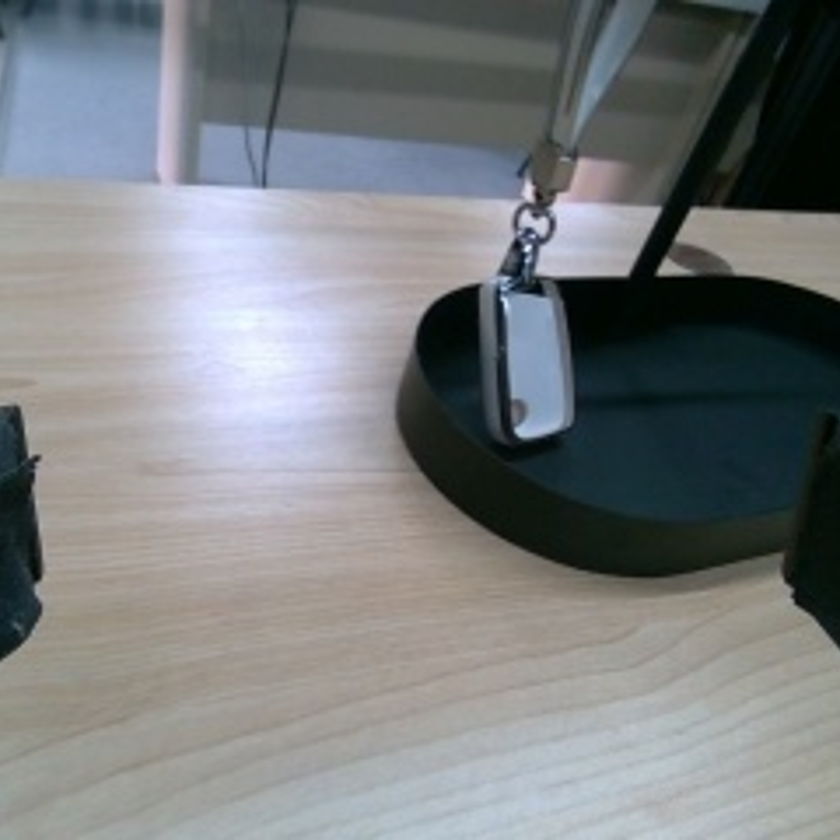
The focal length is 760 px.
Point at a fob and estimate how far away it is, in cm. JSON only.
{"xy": [526, 327], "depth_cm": 30.0}
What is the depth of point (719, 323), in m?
0.424
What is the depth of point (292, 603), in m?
0.234
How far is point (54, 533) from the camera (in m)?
0.238
